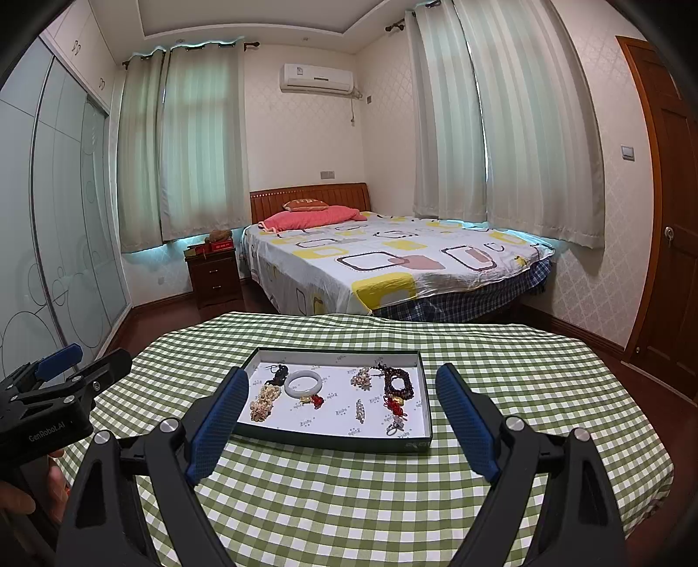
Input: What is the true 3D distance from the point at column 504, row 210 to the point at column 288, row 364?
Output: I'd say 1.72 m.
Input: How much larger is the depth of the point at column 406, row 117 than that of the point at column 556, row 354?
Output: Around 1.64 m deeper.
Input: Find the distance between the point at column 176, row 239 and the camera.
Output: The point at column 176, row 239 sits about 2.13 m away.
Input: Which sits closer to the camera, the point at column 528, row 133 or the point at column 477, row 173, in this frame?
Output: The point at column 528, row 133 is closest.
